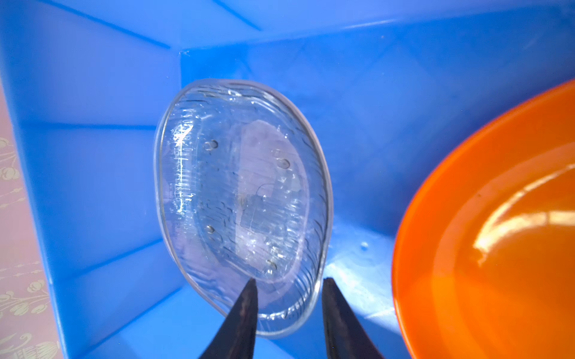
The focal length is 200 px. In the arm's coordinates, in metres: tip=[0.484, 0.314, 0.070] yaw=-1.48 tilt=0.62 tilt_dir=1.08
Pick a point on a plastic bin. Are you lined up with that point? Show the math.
Plastic bin: pixel (398, 75)
Spot straight below the gripper: (320, 249)
Error right in the image ≈ 0.039 m
Error up in the image ≈ 0.093 m
Image right, in the arm's axes = (cos(yaw), sin(yaw)) = (cos(-1.48), sin(-1.48)) = (0.091, -0.996)
Image up, in the arm's axes = (-sin(yaw), cos(yaw)) = (0.996, 0.091)
Move = error right · image right + error up · image up = 0.039 · (0.091, -0.996) + 0.093 · (0.996, 0.091) = (0.096, -0.030) m
New position = tip + move = (0.484, 0.314) + (0.096, -0.030) = (0.580, 0.284) m
Distance to move = √(0.096² + (-0.030)²) = 0.101 m
Lined up (within 0.02 m)? 0.101 ≥ 0.02, so no
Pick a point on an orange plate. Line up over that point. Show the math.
Orange plate: pixel (484, 257)
Spot straight below the gripper: (320, 249)
Error right in the image ≈ 0.074 m
Error up in the image ≈ 0.020 m, after correcting for the viewing angle (in raw pixels, the point is below the landing spot)
Image right, in the arm's axes = (cos(yaw), sin(yaw)) = (cos(-1.48), sin(-1.48)) = (0.091, -0.996)
Image up, in the arm's axes = (-sin(yaw), cos(yaw)) = (0.996, 0.091)
Move = error right · image right + error up · image up = 0.074 · (0.091, -0.996) + 0.020 · (0.996, 0.091) = (0.027, -0.072) m
New position = tip + move = (0.484, 0.314) + (0.027, -0.072) = (0.511, 0.242) m
Distance to move = √(0.027² + (-0.072)²) = 0.077 m
Lined up before moving (within 0.02 m)? 0.077 ≥ 0.02, so no
